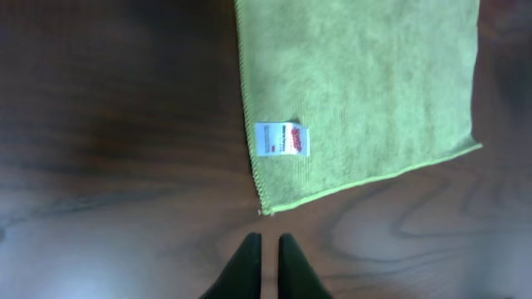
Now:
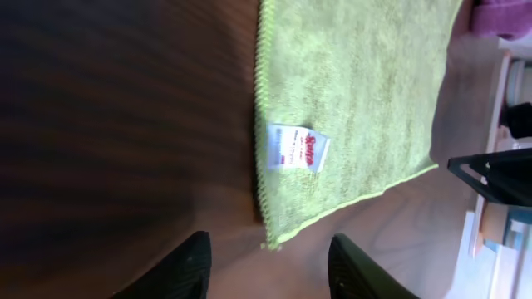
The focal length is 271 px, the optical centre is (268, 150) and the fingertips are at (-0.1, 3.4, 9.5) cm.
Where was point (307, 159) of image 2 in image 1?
[297, 146]
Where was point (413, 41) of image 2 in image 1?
[419, 27]
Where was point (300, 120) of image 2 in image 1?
[287, 116]
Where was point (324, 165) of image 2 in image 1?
[315, 151]
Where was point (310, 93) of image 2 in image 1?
[293, 95]
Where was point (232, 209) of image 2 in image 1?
[234, 186]
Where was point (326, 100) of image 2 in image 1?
[310, 99]
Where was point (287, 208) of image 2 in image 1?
[284, 186]
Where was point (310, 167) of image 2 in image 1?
[300, 153]
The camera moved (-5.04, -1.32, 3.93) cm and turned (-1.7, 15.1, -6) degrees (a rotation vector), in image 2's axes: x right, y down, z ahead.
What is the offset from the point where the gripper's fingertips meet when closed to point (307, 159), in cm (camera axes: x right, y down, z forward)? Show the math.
In image 1: (297, 146)
Lens distortion: small
Without the rotation = (297, 146) rotated by (1.7, -15.1, 6) degrees = (226, 137)
Disparity in x = 226 − 307 = -81 px
Pixels from centre = 226 − 268 = -42 px
Depth = (focal length × move right − pixels from centre × move ahead) ÷ disparity = (271 × (-5.04) − (-42) × 3.93) ÷ (-81) = (-1365.84 − (-165.06)) ÷ (-81) = -1200.78 ÷ (-81) = 14.8 cm
Right of the camera = (x − centre x) × depth ÷ focal length = (307 − 268) × 14.8 ÷ 271 = 2.1 cm
Down from the camera = (y − centre y) × depth ÷ focal length = (159 − 150) × 14.8 ÷ 271 = 0.5 cm
Offset = (right, down, depth) − fingertips = (2.1, 0.5, 14.8) − (-0.1, 3.4, 9.5) = (2.2, -2.9, 5.3) cm
If I closed now, would that point be between the fingertips? no
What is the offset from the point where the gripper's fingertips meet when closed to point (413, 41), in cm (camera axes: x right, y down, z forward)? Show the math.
In image 1: (419, 27)
Lens distortion: small
Without the rotation = (419, 27) rotated by (1.7, -15.1, 6) degrees = (348, 42)
Disparity in x = 348 − 413 = -65 px
Pixels from centre = 348 − 268 = 80 px
Depth = (focal length × move right − pixels from centre × move ahead) ÷ disparity = (271 × (-5.04) − 80 × 3.93) ÷ (-65) = (-1365.84 − 314.4) ÷ (-65) = -1680.24 ÷ (-65) = 25.8 cm
Right of the camera ≈ 14.0 cm
Down from the camera ≈ -10.5 cm
Offset = (right, down, depth) − fingertips = (14.0, -10.5, 25.8) − (-0.1, 3.4, 9.5) = (14.1, -13.9, 16.3) cm
If I closed now, would that point be between the fingertips? no
